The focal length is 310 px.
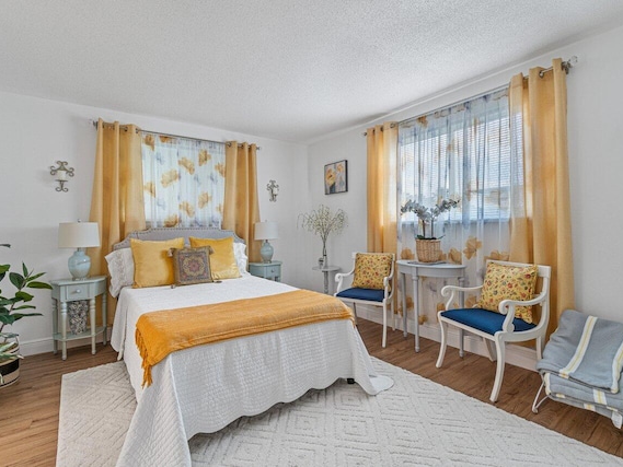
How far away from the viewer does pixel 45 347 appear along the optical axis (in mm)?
3165

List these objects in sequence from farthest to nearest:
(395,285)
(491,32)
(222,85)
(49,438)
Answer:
(395,285) → (222,85) → (491,32) → (49,438)

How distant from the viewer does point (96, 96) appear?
317cm

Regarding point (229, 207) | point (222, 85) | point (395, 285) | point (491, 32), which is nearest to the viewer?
point (491, 32)

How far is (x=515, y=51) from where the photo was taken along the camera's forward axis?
2667 mm

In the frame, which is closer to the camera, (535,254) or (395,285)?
(535,254)

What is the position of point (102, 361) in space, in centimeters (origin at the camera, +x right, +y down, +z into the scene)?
(-204, 125, 295)

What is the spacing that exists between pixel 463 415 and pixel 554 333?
3.35 ft

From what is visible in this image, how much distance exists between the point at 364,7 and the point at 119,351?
336cm

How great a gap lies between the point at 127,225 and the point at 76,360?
4.82 feet

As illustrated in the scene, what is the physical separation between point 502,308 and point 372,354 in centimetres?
129

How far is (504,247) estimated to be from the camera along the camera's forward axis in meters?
3.02

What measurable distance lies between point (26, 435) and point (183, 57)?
9.39 ft

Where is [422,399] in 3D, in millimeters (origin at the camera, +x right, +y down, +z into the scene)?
(799, 1214, 2333)

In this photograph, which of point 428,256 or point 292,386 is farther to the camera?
point 428,256

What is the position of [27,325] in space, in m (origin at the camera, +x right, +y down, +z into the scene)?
(-2.94, 0.95, 3.09)

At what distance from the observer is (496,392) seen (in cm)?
233

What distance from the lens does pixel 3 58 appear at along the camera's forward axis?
240 cm

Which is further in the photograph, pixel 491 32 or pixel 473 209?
pixel 473 209

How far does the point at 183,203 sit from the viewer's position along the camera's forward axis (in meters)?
4.03

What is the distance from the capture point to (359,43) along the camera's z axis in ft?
7.84

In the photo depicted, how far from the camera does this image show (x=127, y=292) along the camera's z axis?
2.88 meters

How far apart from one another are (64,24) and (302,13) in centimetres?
161
